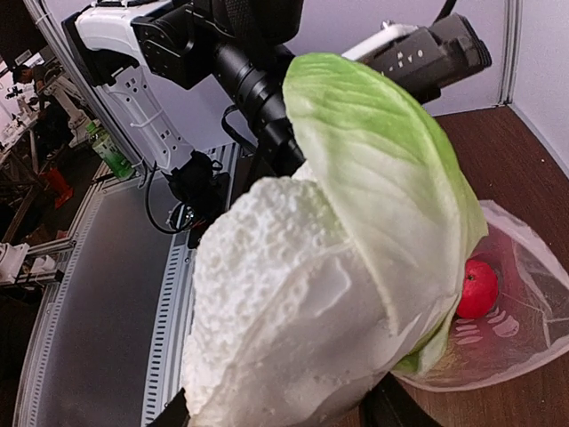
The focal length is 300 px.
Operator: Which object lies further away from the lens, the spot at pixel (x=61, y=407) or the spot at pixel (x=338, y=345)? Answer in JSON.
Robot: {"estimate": "spot at pixel (x=61, y=407)"}
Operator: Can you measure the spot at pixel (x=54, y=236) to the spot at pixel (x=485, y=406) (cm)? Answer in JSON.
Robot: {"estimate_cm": 311.7}
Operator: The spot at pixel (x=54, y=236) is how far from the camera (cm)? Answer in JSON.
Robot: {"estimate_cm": 221.8}
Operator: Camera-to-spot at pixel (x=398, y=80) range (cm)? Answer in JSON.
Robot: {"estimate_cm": 10.6}
